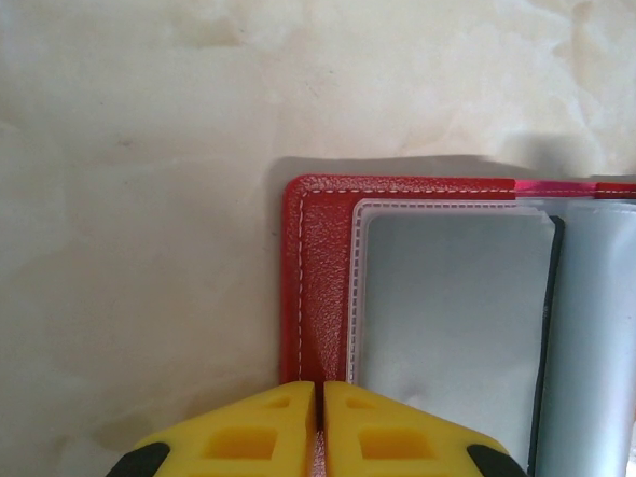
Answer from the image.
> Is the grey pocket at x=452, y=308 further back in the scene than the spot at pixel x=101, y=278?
Yes
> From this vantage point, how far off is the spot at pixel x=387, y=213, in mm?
94 mm
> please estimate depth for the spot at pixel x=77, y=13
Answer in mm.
68 mm
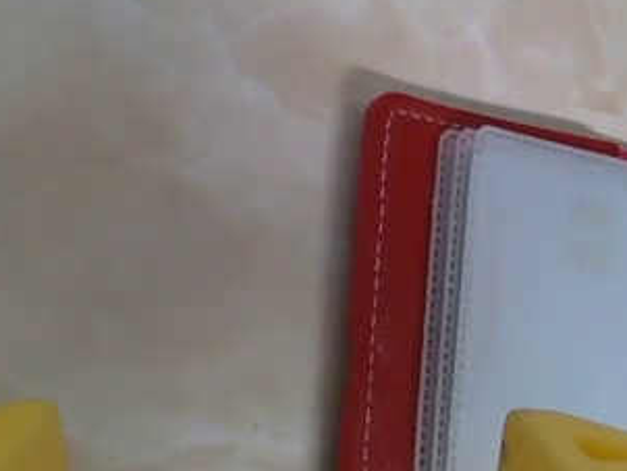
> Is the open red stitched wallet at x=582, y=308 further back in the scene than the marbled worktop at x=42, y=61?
Yes
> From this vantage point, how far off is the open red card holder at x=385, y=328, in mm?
138 mm
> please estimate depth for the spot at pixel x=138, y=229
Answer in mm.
122 mm
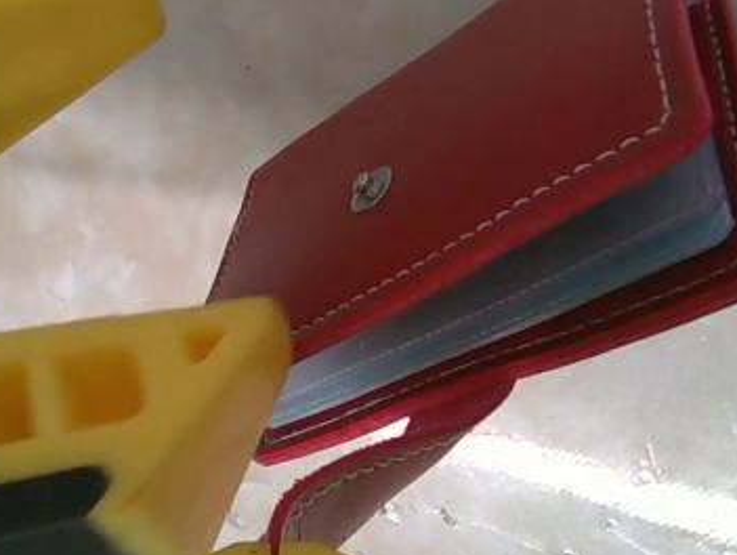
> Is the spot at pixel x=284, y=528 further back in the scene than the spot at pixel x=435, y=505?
No
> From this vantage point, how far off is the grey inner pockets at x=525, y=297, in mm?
117 mm
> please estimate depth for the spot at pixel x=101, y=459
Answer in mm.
88 mm
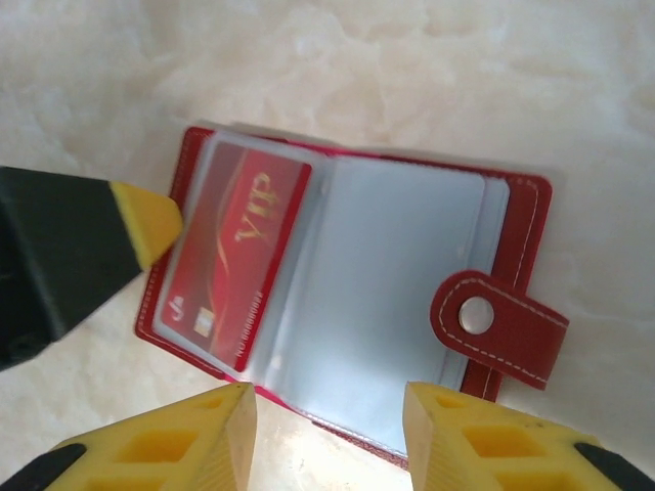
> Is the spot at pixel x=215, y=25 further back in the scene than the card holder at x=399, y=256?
Yes
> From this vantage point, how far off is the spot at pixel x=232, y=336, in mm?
163 mm
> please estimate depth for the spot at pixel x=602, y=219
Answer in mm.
121 mm
